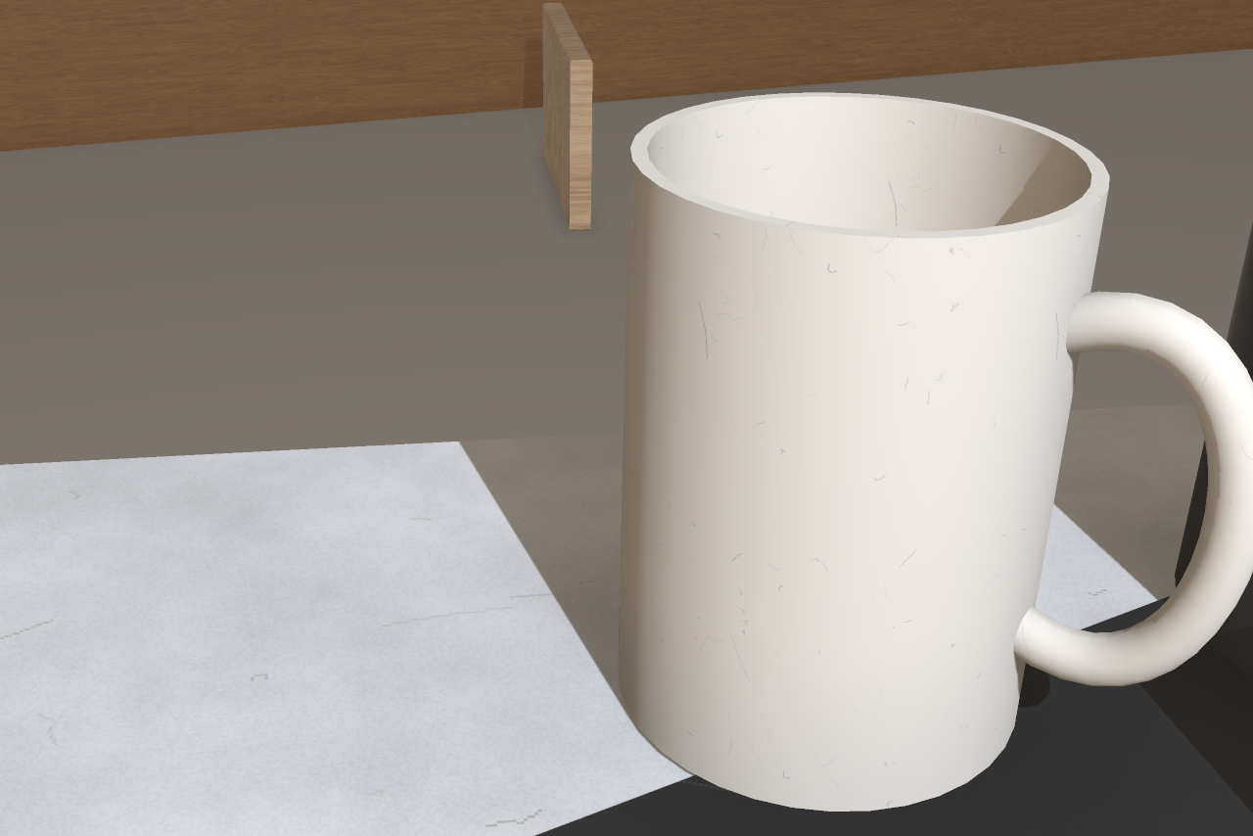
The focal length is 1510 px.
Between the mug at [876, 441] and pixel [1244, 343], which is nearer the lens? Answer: The mug at [876, 441]
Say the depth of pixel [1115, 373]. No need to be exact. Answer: 243 centimeters
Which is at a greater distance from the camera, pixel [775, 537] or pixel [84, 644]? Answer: Pixel [84, 644]
